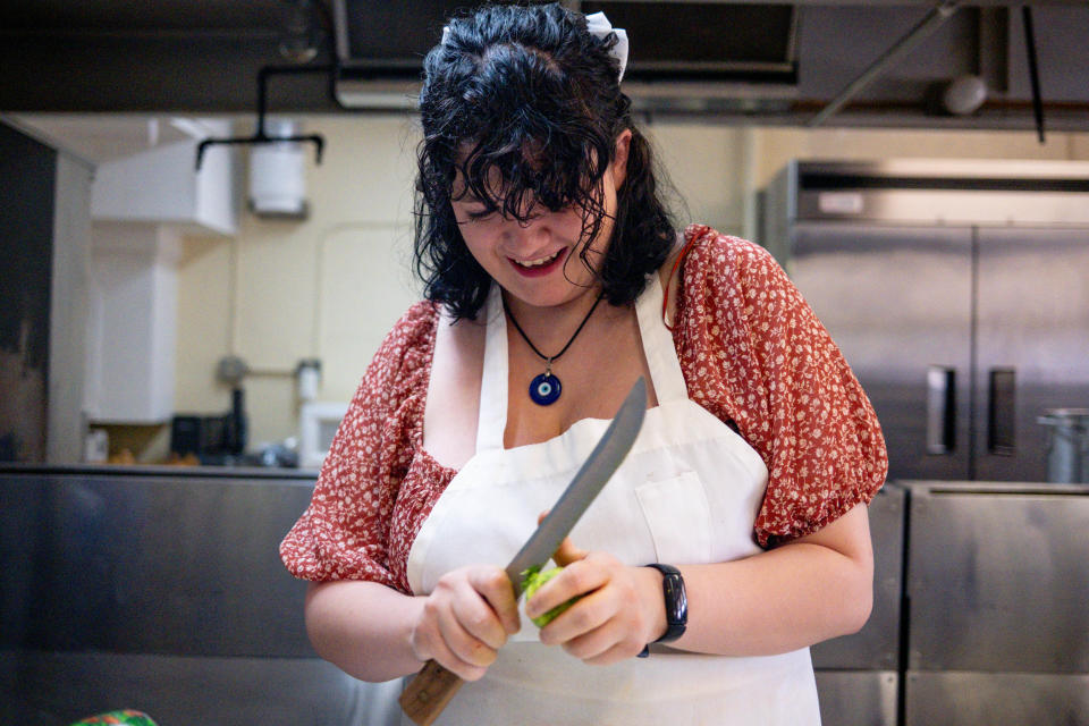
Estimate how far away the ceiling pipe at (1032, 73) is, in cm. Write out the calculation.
Edges: (1026, 4), (1043, 143)
Real span ~ 31.2 cm
Span in pixels = sqrt((1043 - 1026)**2 + (143 - 4)**2) = 140 px
Focal length ~ 900 px
Depth = focal length * real span / span in pixels = 900 * 31.2 / 140 = 200.6 cm
